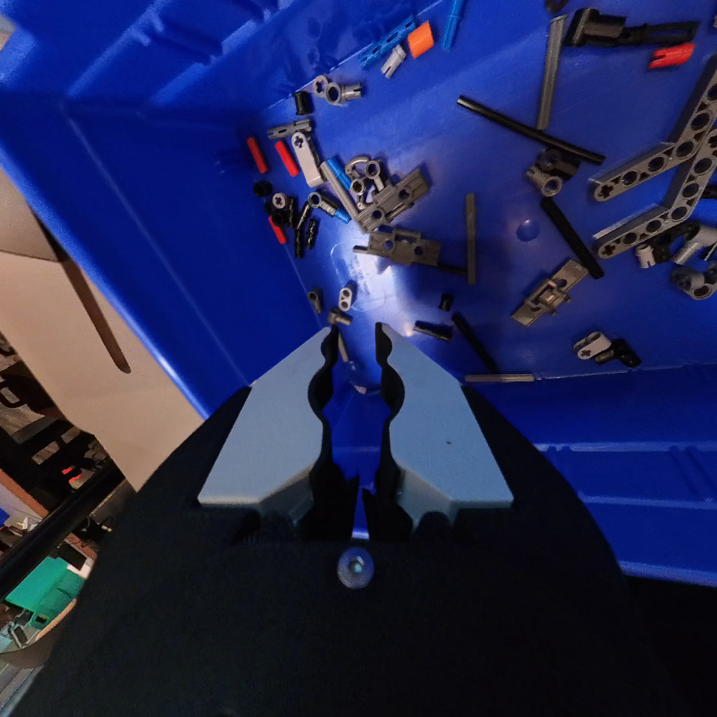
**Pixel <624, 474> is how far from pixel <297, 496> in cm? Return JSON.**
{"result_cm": 14.8}

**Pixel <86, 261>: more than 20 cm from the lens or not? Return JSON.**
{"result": false}

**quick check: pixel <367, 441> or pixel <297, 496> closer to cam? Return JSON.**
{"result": "pixel <297, 496>"}

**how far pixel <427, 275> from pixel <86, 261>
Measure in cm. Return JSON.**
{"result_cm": 15.0}

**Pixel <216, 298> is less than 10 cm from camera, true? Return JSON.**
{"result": false}

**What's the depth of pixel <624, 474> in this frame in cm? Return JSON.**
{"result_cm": 13.3}

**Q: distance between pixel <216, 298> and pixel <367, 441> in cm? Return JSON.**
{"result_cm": 12.6}

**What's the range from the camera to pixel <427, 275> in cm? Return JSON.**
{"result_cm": 17.2}

